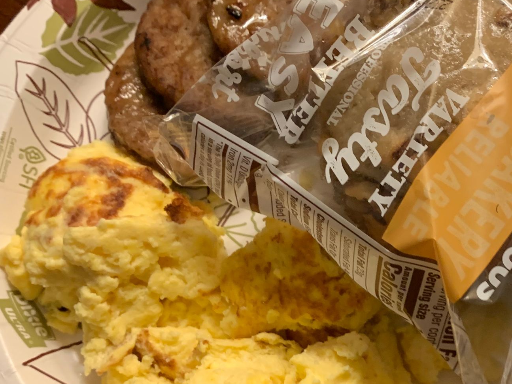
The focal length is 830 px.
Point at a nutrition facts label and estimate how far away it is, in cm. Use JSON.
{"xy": [327, 230], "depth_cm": 25.1}
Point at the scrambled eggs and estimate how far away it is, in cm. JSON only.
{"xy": [214, 354], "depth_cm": 27.3}
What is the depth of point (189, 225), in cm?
28.8
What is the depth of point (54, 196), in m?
0.292
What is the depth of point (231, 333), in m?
0.286
